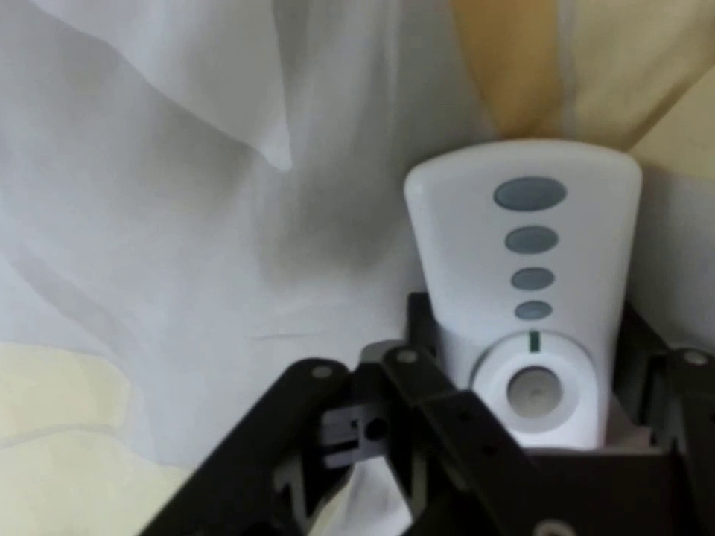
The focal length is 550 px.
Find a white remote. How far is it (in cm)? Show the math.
Location: (529, 294)
Edge pixels: (423, 275), (622, 305)
Apparent size = √((622 - 423)² + (305 - 275)²) = 201 px
Physical size ≈ 5.1 cm
Depth = focal length · physical size / apparent size = 550 · 5.1 / 201 = 14.0 cm
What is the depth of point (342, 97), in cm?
13.9
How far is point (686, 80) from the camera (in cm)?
14.4
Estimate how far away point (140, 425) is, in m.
0.184
